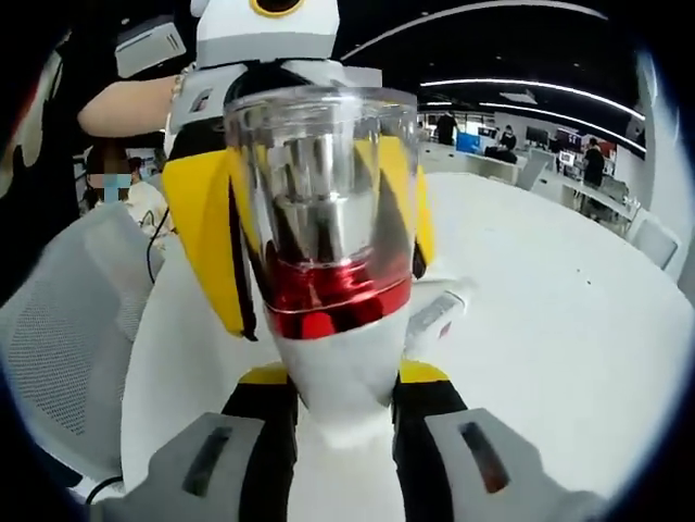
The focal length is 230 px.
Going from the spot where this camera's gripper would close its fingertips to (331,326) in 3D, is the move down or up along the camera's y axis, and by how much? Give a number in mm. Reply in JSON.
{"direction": "up", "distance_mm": 39}

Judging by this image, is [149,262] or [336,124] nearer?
[336,124]

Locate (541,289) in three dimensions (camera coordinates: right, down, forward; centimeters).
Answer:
(25.2, 3.6, 21.3)

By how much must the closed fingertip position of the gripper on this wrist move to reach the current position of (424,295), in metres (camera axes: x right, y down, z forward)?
(0.074, -0.020, 0.107)

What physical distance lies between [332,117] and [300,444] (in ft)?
0.55

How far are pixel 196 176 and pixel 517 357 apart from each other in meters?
0.25

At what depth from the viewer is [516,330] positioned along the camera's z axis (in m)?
0.17

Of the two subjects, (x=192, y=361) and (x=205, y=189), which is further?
(x=192, y=361)

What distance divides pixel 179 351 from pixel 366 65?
5425mm

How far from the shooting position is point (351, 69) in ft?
11.50

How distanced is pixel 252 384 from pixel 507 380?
18.2 cm

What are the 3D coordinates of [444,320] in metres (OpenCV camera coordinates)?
(0.081, 0.047, 0.169)

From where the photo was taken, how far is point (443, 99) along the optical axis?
411.7 centimetres

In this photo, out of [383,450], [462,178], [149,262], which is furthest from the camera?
[462,178]

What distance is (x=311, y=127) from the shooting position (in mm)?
39

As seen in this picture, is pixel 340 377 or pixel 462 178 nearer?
pixel 340 377

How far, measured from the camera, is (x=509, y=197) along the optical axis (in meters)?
0.58

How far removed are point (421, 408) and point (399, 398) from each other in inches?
0.41

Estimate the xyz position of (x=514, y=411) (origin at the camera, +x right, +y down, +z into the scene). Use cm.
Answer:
(12.5, 11.0, 10.6)

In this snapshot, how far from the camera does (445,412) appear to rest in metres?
0.06

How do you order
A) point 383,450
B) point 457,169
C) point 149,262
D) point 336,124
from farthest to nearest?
point 457,169
point 149,262
point 383,450
point 336,124

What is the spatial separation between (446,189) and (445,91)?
5.47 m

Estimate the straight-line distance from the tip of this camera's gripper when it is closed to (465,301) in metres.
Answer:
0.12

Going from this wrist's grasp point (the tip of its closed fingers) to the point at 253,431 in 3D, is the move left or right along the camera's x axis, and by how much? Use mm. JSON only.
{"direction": "left", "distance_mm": 39}

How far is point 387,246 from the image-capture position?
5.6 cm

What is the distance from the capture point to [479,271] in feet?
0.85

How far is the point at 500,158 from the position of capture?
187.0cm
